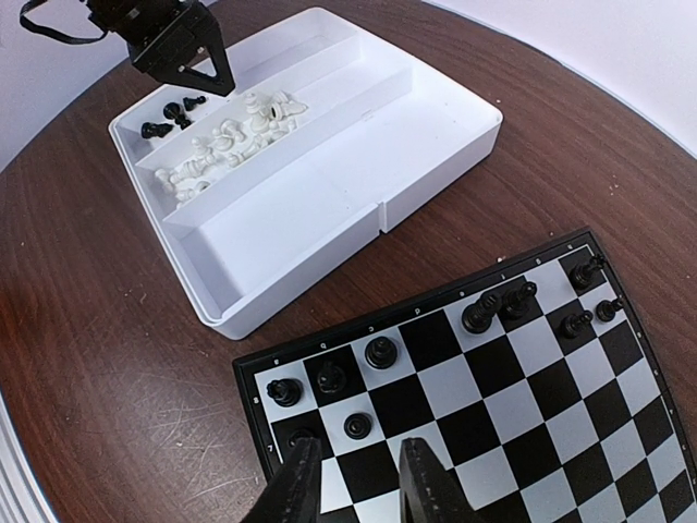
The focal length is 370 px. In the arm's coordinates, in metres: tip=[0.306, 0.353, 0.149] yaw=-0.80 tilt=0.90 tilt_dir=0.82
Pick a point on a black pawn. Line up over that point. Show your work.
Black pawn: pixel (477, 316)
Where the gripper would land: (374, 445)
Error right in the image: about 0.065 m
Error up in the image: about 0.073 m
Image right, in the arm's axes = (cos(yaw), sin(yaw)) = (cos(-0.80), sin(-0.80)) = (0.697, -0.717)
Image up, in the arm's axes = (-sin(yaw), cos(yaw)) = (0.717, 0.697)
Move = error right * image right + error up * image up = 0.065 * (0.697, -0.717) + 0.073 * (0.717, 0.697) = (0.098, 0.004) m
Target = tip + move = (0.306, 0.353) + (0.098, 0.004) = (0.404, 0.357) m
Length of the move = sqrt(0.098^2 + 0.004^2) = 0.098 m
Lined up to begin with (within 0.02 m)? 0.098 >= 0.02, so no
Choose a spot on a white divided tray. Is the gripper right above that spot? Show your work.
White divided tray: pixel (390, 131)
Where the gripper would land: (374, 445)
Error right in the image: about 0.023 m
Error up in the image: about 0.252 m
Image right, in the arm's axes = (cos(yaw), sin(yaw)) = (cos(-0.80), sin(-0.80)) = (0.697, -0.717)
Image up, in the arm's axes = (-sin(yaw), cos(yaw)) = (0.717, 0.697)
Move = error right * image right + error up * image up = 0.023 * (0.697, -0.717) + 0.252 * (0.717, 0.697) = (0.197, 0.159) m
Target = tip + move = (0.306, 0.353) + (0.197, 0.159) = (0.503, 0.512) m
Length of the move = sqrt(0.197^2 + 0.159^2) = 0.253 m
Lined up (within 0.02 m)? 0.253 >= 0.02, so no
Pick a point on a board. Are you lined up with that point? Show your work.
Board: pixel (552, 427)
Where the gripper would land: (374, 445)
Error right in the image: about 0.112 m
Error up in the image: about 0.000 m
Image right, in the arm's axes = (cos(yaw), sin(yaw)) = (cos(-0.80), sin(-0.80)) = (0.697, -0.717)
Image up, in the arm's axes = (-sin(yaw), cos(yaw)) = (0.717, 0.697)
Move = error right * image right + error up * image up = 0.112 * (0.697, -0.717) + 0.000 * (0.717, 0.697) = (0.078, -0.080) m
Target = tip + move = (0.306, 0.353) + (0.078, -0.080) = (0.384, 0.273) m
Length of the move = sqrt(0.078^2 + (-0.080)^2) = 0.112 m
Lined up (within 0.02 m)? 0.112 >= 0.02, so no
